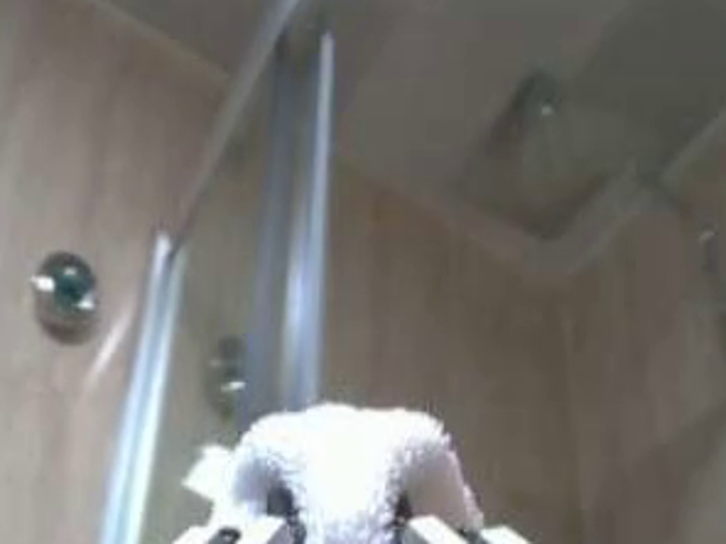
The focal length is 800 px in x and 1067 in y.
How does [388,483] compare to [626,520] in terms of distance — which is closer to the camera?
[388,483]

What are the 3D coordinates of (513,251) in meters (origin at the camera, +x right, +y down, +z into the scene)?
(0.313, -0.034, 1.709)

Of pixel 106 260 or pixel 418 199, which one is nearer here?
pixel 106 260

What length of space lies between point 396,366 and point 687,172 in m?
0.61

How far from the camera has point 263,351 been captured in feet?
2.31

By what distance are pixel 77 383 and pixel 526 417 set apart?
83.9 cm

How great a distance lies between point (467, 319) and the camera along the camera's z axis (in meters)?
1.57

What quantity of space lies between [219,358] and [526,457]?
648 mm

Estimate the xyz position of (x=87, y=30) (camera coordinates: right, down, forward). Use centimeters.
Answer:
(-49.5, -32.5, 138.3)

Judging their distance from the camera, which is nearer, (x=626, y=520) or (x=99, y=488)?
(x=99, y=488)

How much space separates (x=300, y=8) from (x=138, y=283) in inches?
17.42

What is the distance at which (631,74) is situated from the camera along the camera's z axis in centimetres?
140.4

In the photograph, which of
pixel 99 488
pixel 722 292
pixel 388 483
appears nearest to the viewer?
pixel 388 483

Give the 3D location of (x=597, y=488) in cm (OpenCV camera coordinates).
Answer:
(42.3, 29.6, 150.0)

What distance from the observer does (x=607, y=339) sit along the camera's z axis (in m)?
1.59

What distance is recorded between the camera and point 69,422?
1046 millimetres

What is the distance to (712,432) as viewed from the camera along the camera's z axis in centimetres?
131.7

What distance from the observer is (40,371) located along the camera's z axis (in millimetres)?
1057

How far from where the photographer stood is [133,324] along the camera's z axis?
1.17m

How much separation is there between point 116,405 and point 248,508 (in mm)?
955

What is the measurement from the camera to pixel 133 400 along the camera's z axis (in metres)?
1.07

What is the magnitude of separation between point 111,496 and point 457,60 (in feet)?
2.63

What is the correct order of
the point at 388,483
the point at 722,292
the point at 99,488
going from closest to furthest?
the point at 388,483 → the point at 99,488 → the point at 722,292
